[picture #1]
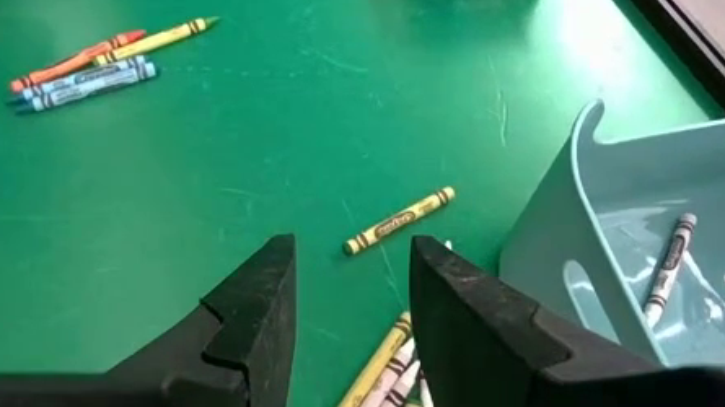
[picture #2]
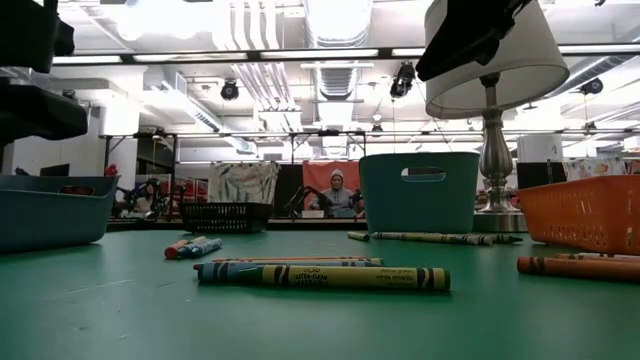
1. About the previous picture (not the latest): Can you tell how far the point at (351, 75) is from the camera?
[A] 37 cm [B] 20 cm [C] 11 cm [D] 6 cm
A
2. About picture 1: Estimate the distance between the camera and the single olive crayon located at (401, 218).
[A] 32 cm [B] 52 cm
A
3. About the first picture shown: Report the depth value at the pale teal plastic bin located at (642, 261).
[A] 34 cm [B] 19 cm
A
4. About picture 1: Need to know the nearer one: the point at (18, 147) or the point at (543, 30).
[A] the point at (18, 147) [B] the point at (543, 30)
A
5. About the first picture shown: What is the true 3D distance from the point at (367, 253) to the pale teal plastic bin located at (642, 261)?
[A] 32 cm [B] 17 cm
B
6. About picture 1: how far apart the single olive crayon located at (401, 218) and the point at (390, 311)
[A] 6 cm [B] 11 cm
A
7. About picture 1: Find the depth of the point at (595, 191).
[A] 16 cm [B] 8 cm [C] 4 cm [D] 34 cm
D
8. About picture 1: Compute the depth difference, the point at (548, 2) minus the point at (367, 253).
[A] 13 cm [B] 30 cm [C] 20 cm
A
